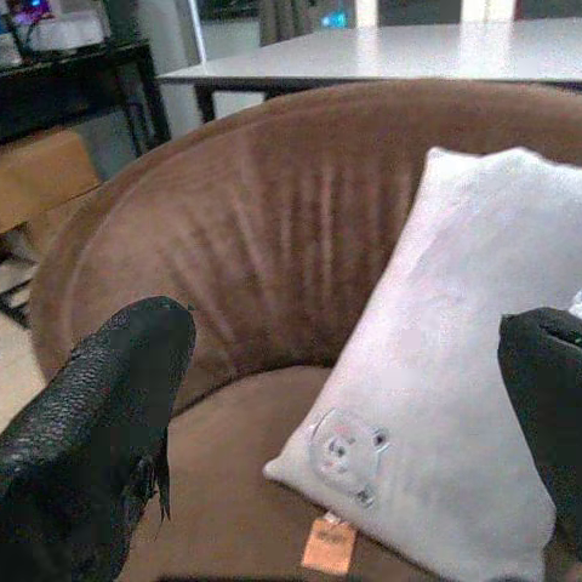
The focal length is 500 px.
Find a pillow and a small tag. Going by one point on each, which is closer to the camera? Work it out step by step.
Pillow: pixel (410, 448), depth ≈ 42.2 cm
Small tag: pixel (332, 538), depth ≈ 47.7 cm
Depths: 42.2 < 47.7
Answer: pillow
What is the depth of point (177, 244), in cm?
62.2
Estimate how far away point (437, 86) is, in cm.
62.5
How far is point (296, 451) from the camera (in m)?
0.495
